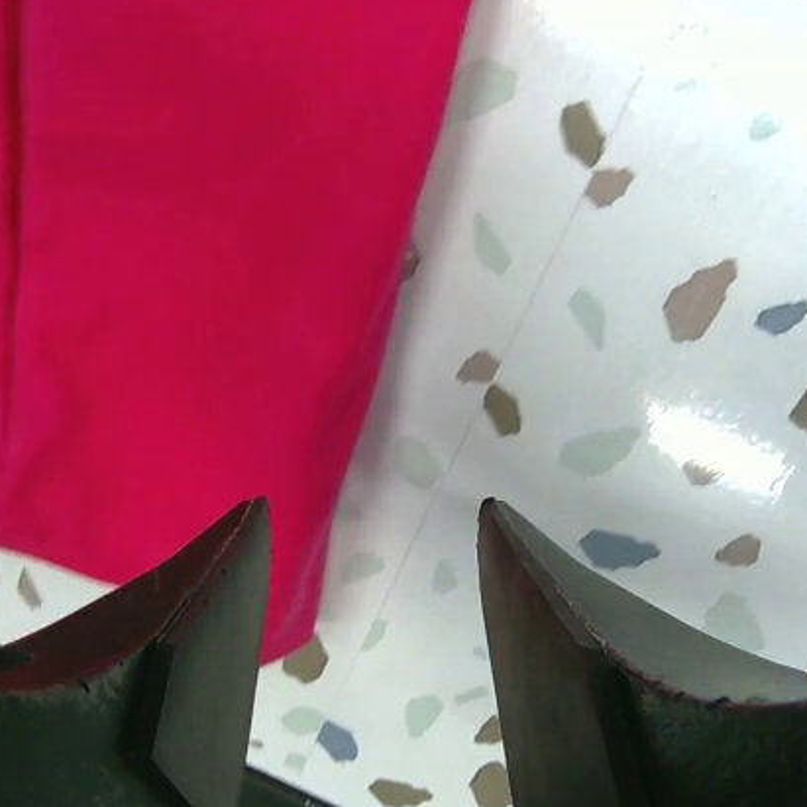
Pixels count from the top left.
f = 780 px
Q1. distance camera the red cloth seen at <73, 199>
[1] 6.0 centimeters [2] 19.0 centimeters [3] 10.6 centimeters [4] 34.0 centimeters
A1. [2] 19.0 centimeters

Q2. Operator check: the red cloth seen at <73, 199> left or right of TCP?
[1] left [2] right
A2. [1] left

